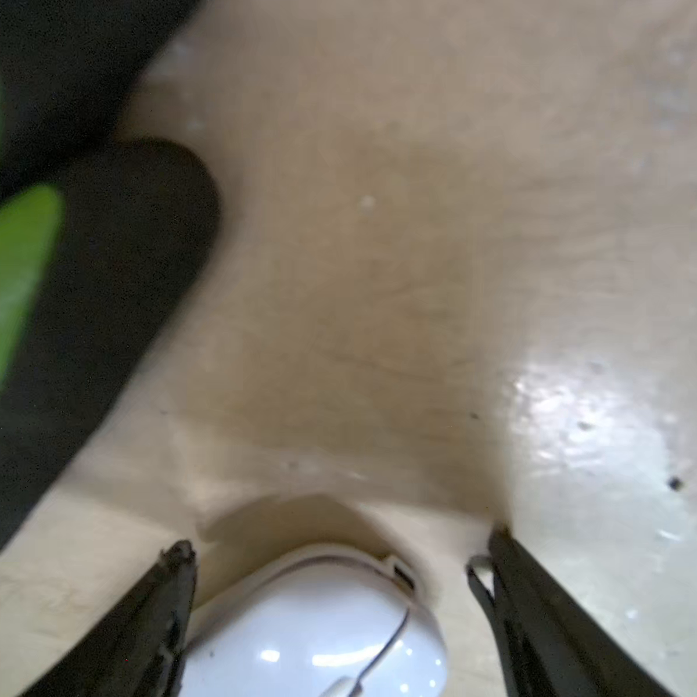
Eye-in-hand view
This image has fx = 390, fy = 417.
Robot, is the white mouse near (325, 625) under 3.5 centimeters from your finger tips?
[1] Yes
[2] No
1
